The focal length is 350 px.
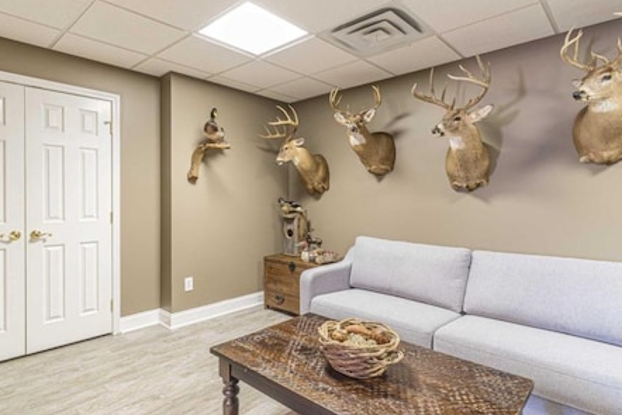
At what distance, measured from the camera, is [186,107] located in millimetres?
3398

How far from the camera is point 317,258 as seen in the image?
3702 mm

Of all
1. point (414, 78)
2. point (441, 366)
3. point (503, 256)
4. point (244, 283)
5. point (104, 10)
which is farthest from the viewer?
point (244, 283)

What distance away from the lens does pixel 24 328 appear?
8.61 feet

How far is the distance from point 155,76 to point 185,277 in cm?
201

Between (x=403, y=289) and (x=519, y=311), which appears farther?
(x=403, y=289)

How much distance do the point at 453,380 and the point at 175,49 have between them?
288 cm

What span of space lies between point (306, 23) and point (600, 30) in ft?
6.54

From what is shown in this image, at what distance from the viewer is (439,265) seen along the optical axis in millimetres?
2843

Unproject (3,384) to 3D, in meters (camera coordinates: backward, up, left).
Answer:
(-2.25, -1.19, 2.08)

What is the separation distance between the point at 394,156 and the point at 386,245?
91cm

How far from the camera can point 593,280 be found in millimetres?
2261

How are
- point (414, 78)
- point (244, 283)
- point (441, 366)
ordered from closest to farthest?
1. point (441, 366)
2. point (414, 78)
3. point (244, 283)

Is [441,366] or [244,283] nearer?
[441,366]

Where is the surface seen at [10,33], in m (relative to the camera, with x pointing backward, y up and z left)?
(-2.37, 1.26, 2.17)

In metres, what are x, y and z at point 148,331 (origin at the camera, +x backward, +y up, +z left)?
(-3.24, -1.16, 1.54)

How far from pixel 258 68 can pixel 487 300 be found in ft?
8.65

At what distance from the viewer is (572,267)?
237 centimetres

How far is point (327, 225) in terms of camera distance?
4.14 meters

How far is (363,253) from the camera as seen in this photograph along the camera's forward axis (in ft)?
10.8

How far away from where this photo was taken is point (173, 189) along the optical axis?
3.32 meters

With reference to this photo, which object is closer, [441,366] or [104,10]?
[441,366]

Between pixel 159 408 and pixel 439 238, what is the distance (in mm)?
2564
